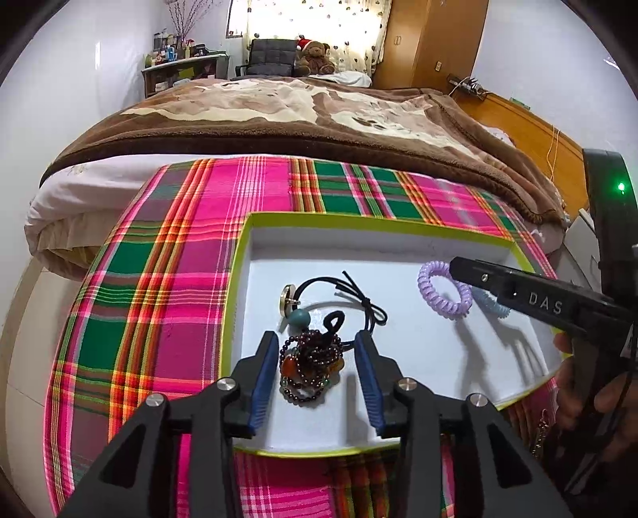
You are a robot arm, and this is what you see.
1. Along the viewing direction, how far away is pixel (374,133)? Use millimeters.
641
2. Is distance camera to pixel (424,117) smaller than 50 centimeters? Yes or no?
No
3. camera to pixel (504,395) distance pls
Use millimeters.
129
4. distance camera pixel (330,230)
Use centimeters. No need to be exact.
18
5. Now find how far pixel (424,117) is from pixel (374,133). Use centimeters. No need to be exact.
76
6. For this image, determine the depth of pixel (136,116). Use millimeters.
422
